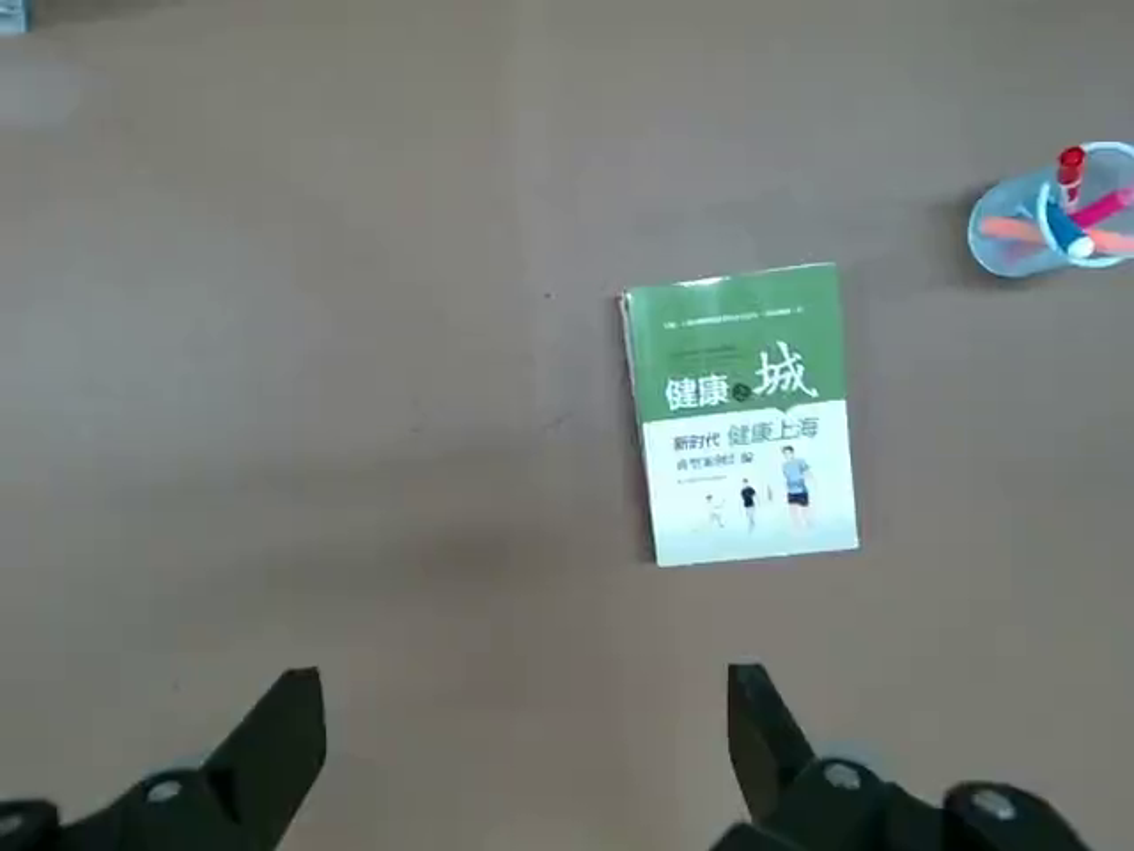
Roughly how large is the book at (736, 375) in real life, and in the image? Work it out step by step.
Actual size ≈ 23.9 cm
Edges: (727, 276), (754, 557)
Size in pixels = sqrt((754 - 727)^2 + (557 - 276)^2) = 282 px
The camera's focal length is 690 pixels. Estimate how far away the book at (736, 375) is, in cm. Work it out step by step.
Depth = focal length * actual size / size in pixels = 690 * 23.9 / 282 = 58.5 cm
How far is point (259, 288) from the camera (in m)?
0.620
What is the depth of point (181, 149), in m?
0.608
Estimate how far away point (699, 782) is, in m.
0.656
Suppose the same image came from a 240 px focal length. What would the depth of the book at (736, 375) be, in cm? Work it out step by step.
Depth = focal length * actual size / size in pixels = 240 * 23.9 / 282 = 20.3 cm
